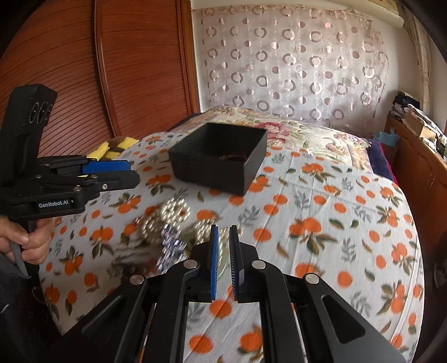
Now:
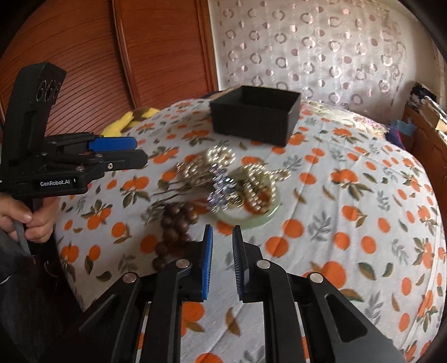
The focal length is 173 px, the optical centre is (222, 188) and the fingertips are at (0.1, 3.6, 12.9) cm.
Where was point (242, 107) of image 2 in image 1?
[198, 158]
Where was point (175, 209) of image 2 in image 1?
[132, 269]
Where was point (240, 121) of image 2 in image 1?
[197, 171]
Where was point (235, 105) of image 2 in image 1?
[191, 155]
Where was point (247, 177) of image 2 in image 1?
[197, 238]
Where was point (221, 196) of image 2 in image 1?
[170, 260]
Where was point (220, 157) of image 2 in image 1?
[176, 212]
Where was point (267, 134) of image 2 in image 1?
[225, 184]
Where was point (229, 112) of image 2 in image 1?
[186, 162]
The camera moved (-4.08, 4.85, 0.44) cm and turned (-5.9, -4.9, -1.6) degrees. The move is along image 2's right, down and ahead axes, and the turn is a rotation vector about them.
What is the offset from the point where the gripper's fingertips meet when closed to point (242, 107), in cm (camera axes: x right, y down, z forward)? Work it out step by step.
Same point in image 1: (198, 158)
Lens distortion: too large to triangulate
Estimated depth ≈ 22.7 cm
Right of the camera ≈ 2.8 cm
Down from the camera ≈ -11.6 cm
From the fingertips = (right, down, depth) − fingertips = (2.8, -11.6, 22.7) − (0.1, 3.6, 12.9) = (2.7, -15.2, 9.8) cm
Between the fingers? no
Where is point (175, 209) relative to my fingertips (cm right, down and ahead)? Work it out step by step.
Same point in image 1: (132, 269)
Lens distortion: too large to triangulate
Estimated depth ≈ 16.1 cm
Right of the camera = (x − centre x) × depth / focal length = (175 − 222) × 16.1 / 173 = -4.4 cm
Down from the camera = (y − centre y) × depth / focal length = (209 − 188) × 16.1 / 173 = 2.0 cm
From the fingertips = (right, down, depth) − fingertips = (-4.4, 2.0, 16.1) − (0.1, 3.6, 12.9) = (-4.5, -1.6, 3.2) cm
Between the fingers? no
